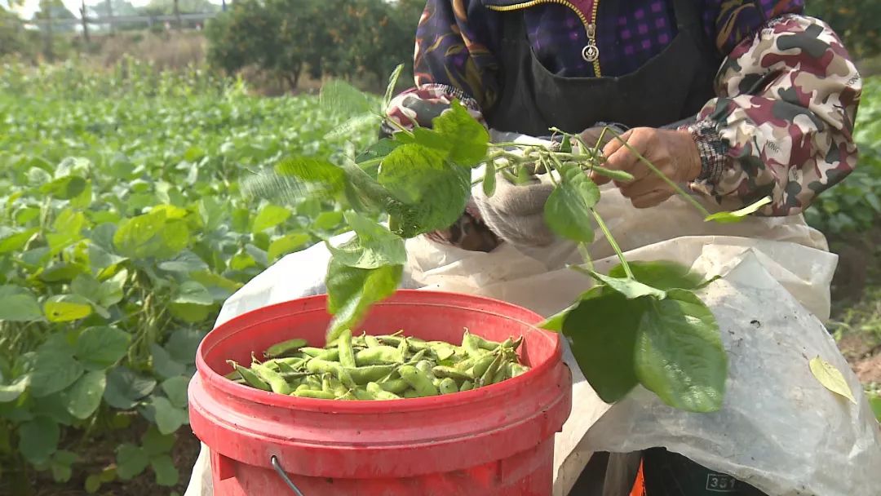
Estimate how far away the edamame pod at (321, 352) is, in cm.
110.0
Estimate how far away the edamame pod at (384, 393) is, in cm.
95.5
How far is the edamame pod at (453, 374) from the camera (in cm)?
102.2
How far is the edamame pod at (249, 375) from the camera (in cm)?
99.7
